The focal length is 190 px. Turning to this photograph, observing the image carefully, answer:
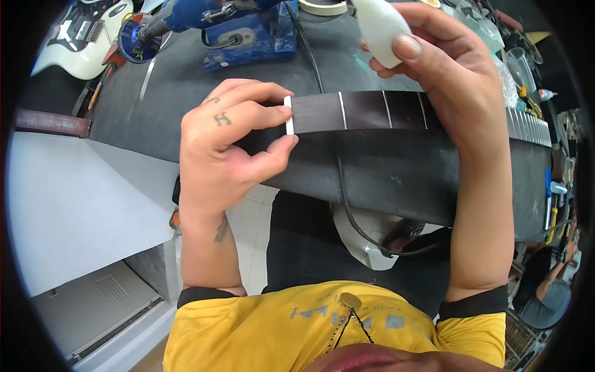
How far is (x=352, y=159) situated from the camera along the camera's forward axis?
0.214m

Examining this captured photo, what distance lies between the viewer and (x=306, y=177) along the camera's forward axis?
225 millimetres

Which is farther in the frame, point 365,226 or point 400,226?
point 365,226

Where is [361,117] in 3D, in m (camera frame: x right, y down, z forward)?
(0.064, -0.071, 0.185)

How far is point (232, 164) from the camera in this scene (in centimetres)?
14.7

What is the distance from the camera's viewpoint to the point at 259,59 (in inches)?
8.52

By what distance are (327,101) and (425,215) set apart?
0.185m

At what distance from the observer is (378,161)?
21.0 cm

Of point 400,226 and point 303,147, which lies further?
point 400,226

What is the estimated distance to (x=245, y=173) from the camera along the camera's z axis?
155mm

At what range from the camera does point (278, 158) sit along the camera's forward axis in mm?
160

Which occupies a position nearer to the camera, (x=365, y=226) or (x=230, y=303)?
(x=230, y=303)

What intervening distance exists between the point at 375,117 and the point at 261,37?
167mm

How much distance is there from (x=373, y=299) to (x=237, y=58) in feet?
1.500

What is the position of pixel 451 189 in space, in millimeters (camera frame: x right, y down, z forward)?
(204, 7, 198)

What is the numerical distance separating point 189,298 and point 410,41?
1.301 feet

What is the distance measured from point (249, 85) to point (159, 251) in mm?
1343

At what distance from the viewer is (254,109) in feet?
0.424

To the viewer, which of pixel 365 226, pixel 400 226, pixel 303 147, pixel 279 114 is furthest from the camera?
pixel 365 226

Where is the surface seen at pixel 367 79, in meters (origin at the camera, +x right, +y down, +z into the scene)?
(0.085, -0.135, 0.205)

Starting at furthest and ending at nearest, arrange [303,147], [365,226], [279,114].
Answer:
[365,226]
[303,147]
[279,114]

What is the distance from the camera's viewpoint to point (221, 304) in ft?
0.737

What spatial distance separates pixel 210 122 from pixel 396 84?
0.726ft
